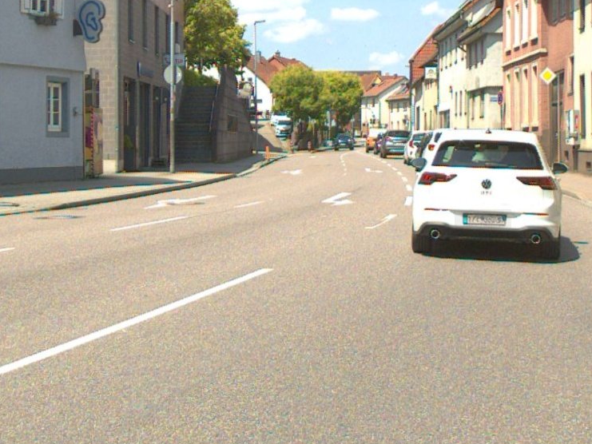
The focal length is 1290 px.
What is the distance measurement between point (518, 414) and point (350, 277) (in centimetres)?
592

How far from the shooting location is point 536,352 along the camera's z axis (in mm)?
9091

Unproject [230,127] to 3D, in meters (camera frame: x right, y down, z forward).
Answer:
(-3.36, -4.65, 66.21)

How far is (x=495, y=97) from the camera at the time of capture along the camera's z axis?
6190 centimetres

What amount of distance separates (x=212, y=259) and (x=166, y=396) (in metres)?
7.23

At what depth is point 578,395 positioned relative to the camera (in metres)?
7.65

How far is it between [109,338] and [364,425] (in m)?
3.02

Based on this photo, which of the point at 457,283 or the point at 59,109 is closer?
the point at 457,283

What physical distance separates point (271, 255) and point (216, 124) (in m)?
39.4

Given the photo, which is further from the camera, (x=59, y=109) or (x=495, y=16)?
(x=495, y=16)

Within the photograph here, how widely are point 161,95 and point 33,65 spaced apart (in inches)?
686

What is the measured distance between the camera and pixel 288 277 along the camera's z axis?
1301 cm

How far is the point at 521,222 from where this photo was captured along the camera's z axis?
14.6 metres

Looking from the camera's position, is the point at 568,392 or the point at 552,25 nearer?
the point at 568,392

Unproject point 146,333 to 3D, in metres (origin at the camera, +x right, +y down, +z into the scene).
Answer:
(-1.08, 0.77, 9.39)

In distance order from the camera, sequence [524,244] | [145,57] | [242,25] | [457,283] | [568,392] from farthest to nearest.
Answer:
1. [242,25]
2. [145,57]
3. [524,244]
4. [457,283]
5. [568,392]

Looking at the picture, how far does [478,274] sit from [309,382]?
6.06 m

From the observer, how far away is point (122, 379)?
307 inches

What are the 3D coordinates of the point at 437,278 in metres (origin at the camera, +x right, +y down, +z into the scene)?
(1.42, 0.54, 13.18)

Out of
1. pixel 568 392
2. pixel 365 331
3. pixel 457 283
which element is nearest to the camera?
pixel 568 392

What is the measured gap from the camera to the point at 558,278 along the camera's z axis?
13576 mm

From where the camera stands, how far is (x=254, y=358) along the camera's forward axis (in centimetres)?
854

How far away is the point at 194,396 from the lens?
24.3 feet
